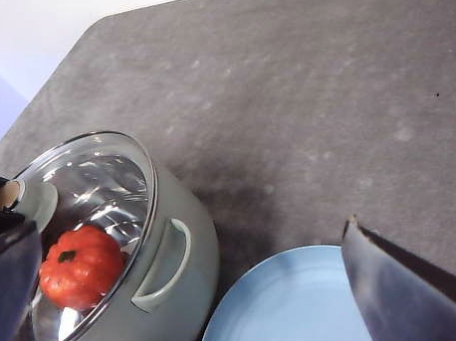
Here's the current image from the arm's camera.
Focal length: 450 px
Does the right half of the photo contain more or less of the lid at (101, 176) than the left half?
less
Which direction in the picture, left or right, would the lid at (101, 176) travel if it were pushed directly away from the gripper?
left
